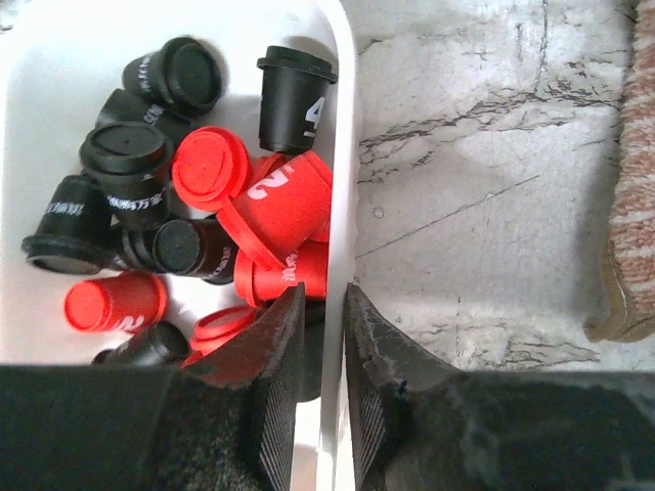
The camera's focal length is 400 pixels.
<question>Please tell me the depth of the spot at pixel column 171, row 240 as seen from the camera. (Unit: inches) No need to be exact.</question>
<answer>7</answer>
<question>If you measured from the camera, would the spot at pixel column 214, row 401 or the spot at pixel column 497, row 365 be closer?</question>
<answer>spot at pixel column 214, row 401</answer>
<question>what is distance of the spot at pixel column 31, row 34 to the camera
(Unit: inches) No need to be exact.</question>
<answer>7</answer>
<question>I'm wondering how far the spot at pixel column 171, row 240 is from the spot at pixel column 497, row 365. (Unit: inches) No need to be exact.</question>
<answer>6</answer>
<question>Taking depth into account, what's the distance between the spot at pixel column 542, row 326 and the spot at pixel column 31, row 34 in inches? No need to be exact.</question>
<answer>10</answer>
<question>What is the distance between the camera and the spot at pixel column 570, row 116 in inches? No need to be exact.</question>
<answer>7</answer>
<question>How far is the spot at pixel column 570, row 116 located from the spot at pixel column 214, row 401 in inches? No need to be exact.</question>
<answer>8</answer>
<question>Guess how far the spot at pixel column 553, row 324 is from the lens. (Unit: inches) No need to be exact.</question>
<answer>7</answer>
